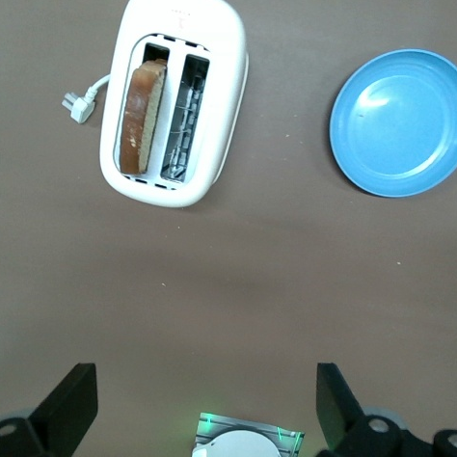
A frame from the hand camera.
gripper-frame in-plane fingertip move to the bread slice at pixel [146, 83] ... Left by 6 centimetres, up by 17 centimetres
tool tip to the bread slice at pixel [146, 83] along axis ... 17 centimetres
